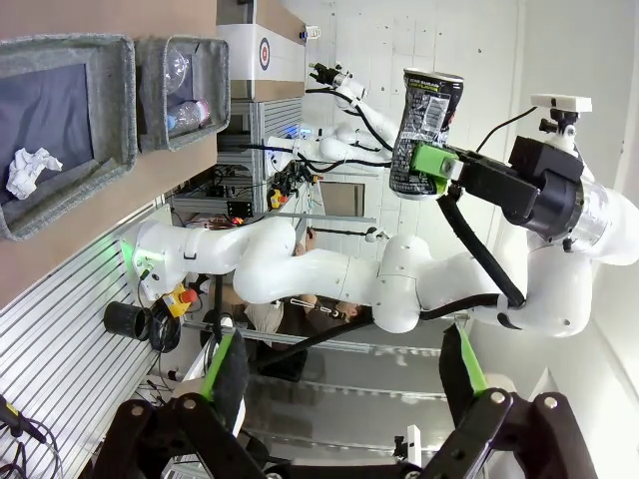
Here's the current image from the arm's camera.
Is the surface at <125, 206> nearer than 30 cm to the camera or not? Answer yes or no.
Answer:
No.
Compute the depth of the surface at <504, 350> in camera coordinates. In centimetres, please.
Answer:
287.4 cm.
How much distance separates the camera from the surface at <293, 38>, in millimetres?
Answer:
2134 mm.
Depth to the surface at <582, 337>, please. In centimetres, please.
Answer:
172.6 cm.
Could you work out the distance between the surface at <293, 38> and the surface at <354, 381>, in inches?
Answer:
117.6 in.
